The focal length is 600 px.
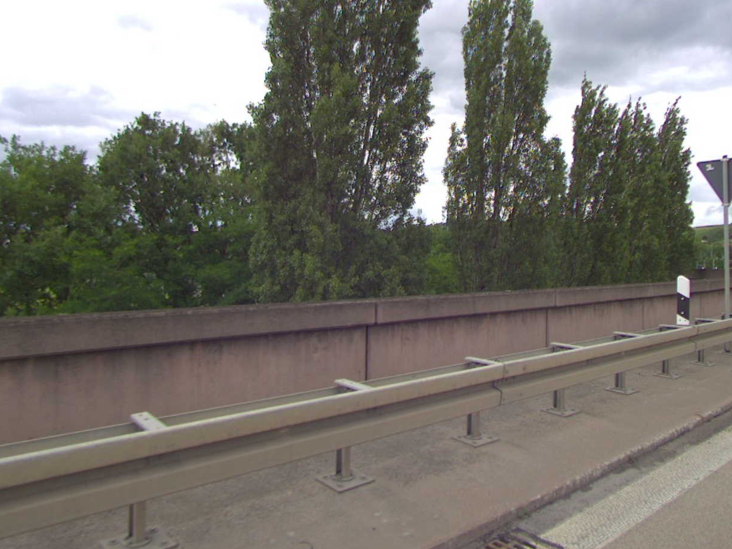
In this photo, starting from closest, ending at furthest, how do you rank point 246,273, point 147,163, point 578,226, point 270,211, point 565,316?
point 565,316 → point 270,211 → point 246,273 → point 147,163 → point 578,226

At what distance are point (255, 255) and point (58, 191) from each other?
9917 mm

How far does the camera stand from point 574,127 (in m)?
36.4

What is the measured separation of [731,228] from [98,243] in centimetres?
2073

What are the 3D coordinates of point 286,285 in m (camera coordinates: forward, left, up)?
(18.99, 2.55, -0.33)

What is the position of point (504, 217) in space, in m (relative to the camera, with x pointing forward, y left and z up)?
(26.75, -6.21, 2.47)

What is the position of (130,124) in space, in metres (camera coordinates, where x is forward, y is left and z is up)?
(29.44, 11.77, 7.21)

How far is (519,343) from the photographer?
22.6 feet

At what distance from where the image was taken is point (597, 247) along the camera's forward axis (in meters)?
38.0

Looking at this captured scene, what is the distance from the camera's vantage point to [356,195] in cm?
1987

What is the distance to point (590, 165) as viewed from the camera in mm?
35848

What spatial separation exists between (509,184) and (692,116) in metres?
37.1

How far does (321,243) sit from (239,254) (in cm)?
1018

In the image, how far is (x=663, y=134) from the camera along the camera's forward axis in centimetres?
5474

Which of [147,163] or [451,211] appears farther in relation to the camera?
[451,211]

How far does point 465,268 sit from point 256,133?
14.5 meters

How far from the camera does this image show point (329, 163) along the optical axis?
17.3 meters

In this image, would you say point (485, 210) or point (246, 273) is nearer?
point (246, 273)

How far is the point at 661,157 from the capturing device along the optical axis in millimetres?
45032

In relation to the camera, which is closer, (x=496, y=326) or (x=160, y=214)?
(x=496, y=326)

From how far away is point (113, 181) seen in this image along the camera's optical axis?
24727mm

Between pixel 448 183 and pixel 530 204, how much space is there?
156 inches

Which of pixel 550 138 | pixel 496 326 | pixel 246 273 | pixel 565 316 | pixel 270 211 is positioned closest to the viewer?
pixel 496 326
